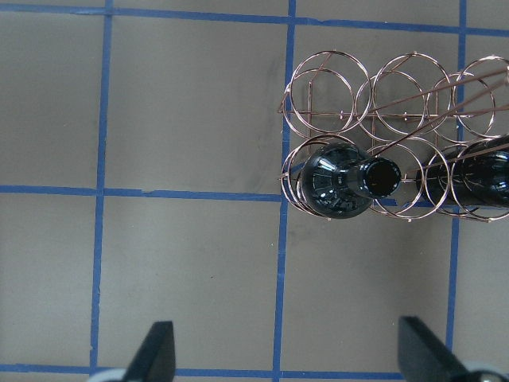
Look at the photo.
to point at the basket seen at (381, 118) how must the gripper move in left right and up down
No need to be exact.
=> 153 mm to the right; 123 mm up
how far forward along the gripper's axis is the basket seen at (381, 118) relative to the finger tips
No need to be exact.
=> about 340 mm
